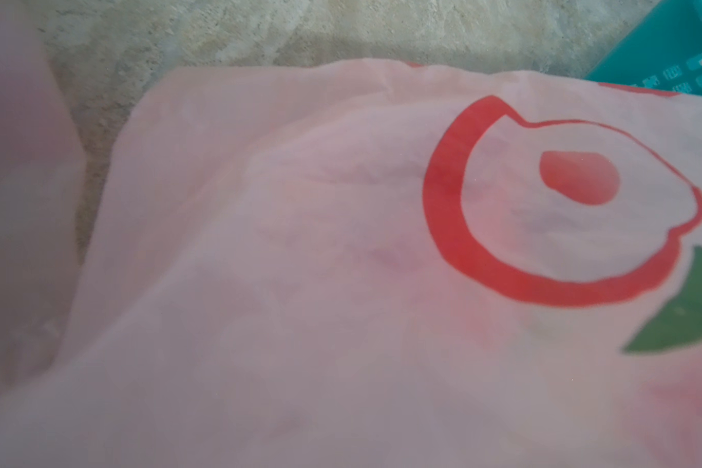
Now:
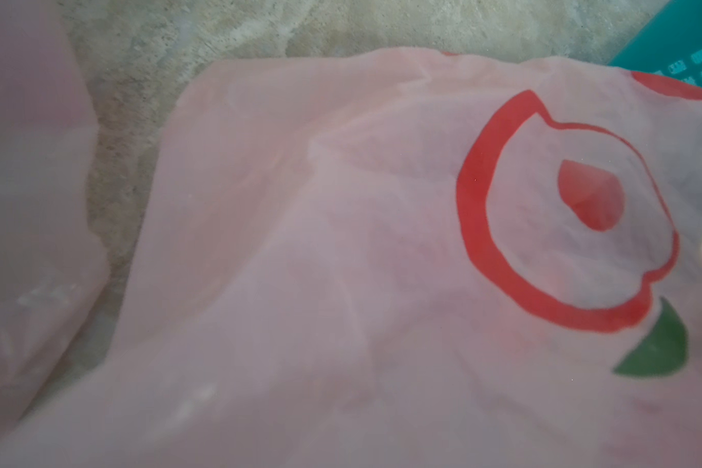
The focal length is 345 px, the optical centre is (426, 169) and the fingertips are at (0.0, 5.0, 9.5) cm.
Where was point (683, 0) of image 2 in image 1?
[656, 19]
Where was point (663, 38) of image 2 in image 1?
[638, 54]
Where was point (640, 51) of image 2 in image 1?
[617, 64]
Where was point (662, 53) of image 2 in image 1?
[637, 68]
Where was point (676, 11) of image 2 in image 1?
[649, 29]
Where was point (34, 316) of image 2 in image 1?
[25, 350]
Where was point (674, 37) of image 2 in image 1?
[647, 53]
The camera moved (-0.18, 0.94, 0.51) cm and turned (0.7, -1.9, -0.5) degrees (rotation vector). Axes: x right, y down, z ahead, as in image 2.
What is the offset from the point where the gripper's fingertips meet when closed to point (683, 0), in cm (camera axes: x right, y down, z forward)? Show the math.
Same point in image 1: (656, 19)
Lens distortion: small, but non-square pixels can throw off triangulation
Estimated depth ≈ 18.2 cm
Right of the camera ≈ 13.6 cm
Down from the camera ≈ -8.4 cm
From the fingertips = (right, down, depth) - fingertips = (13.6, -8.4, 18.2) - (0.0, 5.0, 9.5) = (13.6, -13.4, 8.7) cm
Would the fingertips close on that exact spot? no
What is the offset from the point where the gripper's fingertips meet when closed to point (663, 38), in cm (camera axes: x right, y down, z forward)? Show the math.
Same point in image 1: (638, 54)
Lens distortion: small
Without the rotation = (638, 54) rotated by (-0.7, 1.9, 0.5) degrees = (654, 58)
Disparity in y = 58 - 38 = 20 px
Pixels from centre = 58 - 169 = -111 px
Depth = (focal length × move down - pixels from centre × move ahead) / disparity = (345 × 0.94 - (-111) × 0.51) / 20 = (324.3 - (-56.61)) / 20 = 380.91 / 20 = 19.0 cm
Right of the camera ≈ 13.1 cm
Down from the camera ≈ -6.8 cm
From the fingertips = (right, down, depth) - fingertips = (13.1, -6.8, 19.0) - (0.0, 5.0, 9.5) = (13.1, -11.8, 9.5) cm
Would the fingertips close on that exact spot? no
